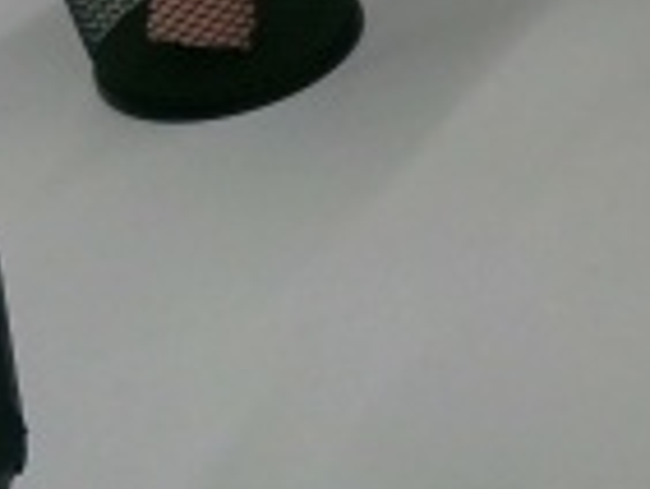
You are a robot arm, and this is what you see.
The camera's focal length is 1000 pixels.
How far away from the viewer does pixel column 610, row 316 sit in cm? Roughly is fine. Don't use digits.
Nineteen centimetres.
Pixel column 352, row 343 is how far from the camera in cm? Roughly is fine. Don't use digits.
Twenty centimetres.
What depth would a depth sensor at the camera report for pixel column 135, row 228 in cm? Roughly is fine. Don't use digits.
Twenty-five centimetres.
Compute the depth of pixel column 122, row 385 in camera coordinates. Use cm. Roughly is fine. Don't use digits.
Twenty-one centimetres.
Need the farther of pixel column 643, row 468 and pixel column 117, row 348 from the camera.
Pixel column 117, row 348.
